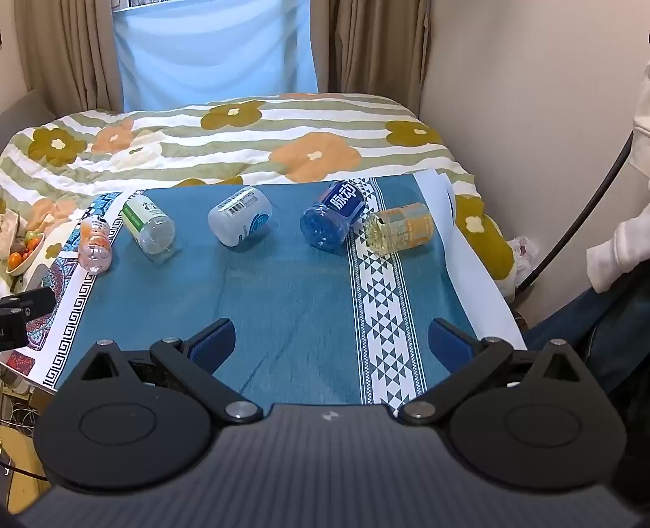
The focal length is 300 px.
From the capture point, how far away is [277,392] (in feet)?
0.945

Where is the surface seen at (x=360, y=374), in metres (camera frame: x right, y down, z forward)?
(0.033, 0.131, 0.307)

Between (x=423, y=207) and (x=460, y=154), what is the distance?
0.894 m

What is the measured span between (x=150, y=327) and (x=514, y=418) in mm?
390

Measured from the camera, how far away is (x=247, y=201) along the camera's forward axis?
0.400 metres

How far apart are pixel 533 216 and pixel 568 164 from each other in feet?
0.691

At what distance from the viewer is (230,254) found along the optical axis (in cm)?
41.1

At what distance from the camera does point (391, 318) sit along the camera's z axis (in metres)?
0.353

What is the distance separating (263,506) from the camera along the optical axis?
0.110ft

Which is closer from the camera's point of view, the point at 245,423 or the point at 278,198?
the point at 245,423

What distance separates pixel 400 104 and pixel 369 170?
2.264 feet

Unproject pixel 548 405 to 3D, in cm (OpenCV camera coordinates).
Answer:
(4.9, 3.4, 4.8)

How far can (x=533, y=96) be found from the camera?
0.650 metres

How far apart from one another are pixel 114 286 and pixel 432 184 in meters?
0.553

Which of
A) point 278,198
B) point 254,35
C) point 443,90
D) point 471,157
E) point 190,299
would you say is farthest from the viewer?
point 254,35

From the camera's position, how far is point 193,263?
15.69 inches

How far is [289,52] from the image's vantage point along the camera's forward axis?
1341 mm

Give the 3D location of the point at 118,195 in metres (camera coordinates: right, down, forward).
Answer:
(-0.438, -0.119, 0.509)

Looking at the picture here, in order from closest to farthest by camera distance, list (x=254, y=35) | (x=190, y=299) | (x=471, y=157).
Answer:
(x=190, y=299) → (x=471, y=157) → (x=254, y=35)

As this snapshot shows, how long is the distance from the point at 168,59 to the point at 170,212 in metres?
1.370

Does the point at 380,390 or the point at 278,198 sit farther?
the point at 278,198

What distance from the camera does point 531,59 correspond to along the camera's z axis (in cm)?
60.5

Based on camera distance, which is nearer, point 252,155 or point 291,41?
point 252,155
